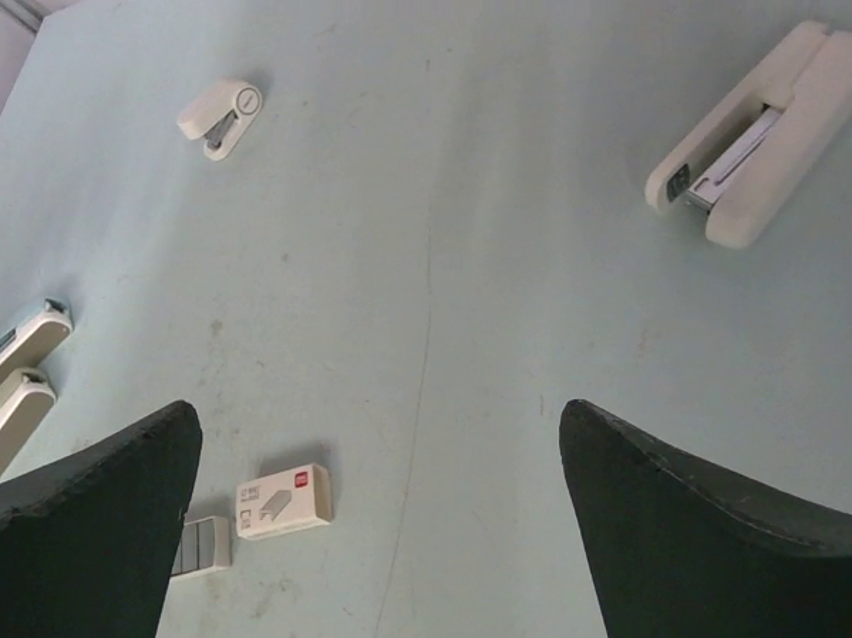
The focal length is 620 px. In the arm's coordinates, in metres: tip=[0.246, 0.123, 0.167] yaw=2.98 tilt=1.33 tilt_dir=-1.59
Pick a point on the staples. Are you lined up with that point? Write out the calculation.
Staples: pixel (201, 544)
Going straight down, the gripper lands at: (558, 504)
Offset right in the image ≈ -0.208 m
Offset up in the image ≈ -0.009 m
Image right, in the arm's axes = (cos(yaw), sin(yaw)) = (cos(2.98), sin(2.98)) = (-0.987, 0.161)
Image up, in the arm's axes = (-sin(yaw), cos(yaw)) = (-0.161, -0.987)
Move = offset right · image right + offset up · image up = -0.208 · (-0.987, 0.161) + (-0.009) · (-0.161, -0.987) = (0.207, -0.025) m
Target = tip + move = (0.246, 0.123) + (0.207, -0.025) = (0.453, 0.098) m
Length of the move = √(0.207² + (-0.025)²) = 0.209 m
Lined up (within 0.02 m)? 0.209 ≥ 0.02, so no
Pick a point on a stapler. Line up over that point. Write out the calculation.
Stapler: pixel (763, 130)
Going straight down, the gripper lands at: (558, 504)
Offset right in the image ≈ 0.115 m
Offset up in the image ≈ 0.151 m
Image right, in the arm's axes = (cos(yaw), sin(yaw)) = (cos(2.98), sin(2.98)) = (-0.987, 0.161)
Image up, in the arm's axes = (-sin(yaw), cos(yaw)) = (-0.161, -0.987)
Move = offset right · image right + offset up · image up = 0.115 · (-0.987, 0.161) + 0.151 · (-0.161, -0.987) = (-0.138, -0.131) m
Target = tip + move = (0.246, 0.123) + (-0.138, -0.131) = (0.108, -0.008) m
Length of the move = √((-0.138)² + (-0.131)²) = 0.190 m
Lined up before the move (within 0.02 m)? 0.190 ≥ 0.02, so no
